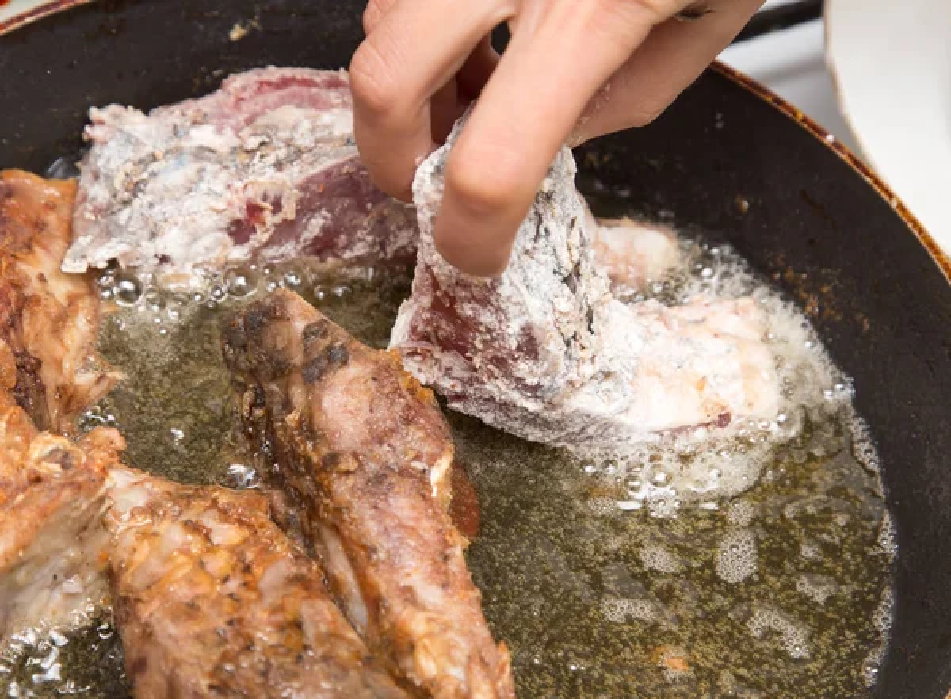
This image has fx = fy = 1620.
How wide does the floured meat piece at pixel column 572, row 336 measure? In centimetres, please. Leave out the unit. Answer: 5.9
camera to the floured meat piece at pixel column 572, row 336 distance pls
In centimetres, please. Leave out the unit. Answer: 32.7
